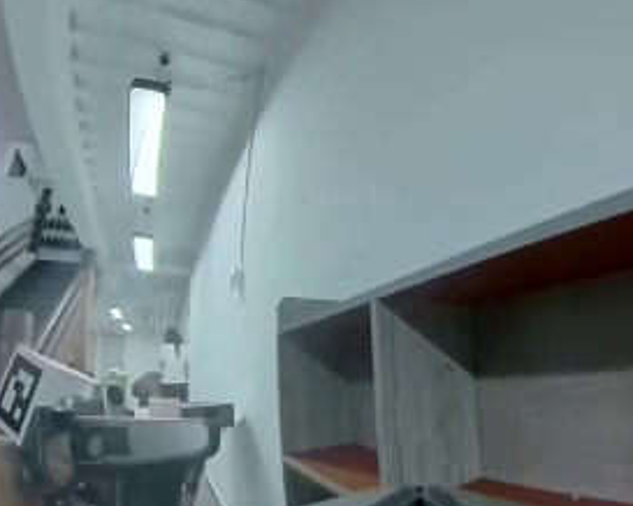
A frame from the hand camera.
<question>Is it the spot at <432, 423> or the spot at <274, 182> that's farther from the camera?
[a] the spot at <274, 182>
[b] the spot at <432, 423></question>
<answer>a</answer>
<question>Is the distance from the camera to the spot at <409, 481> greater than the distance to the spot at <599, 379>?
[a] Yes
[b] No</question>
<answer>a</answer>
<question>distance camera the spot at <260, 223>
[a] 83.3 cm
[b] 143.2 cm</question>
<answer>b</answer>
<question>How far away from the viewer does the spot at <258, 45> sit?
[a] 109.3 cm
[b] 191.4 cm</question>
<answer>b</answer>
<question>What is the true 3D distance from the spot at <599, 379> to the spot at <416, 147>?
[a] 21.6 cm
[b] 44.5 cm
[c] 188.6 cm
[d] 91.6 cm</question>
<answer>b</answer>
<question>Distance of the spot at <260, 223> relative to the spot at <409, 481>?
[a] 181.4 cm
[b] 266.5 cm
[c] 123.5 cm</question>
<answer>c</answer>
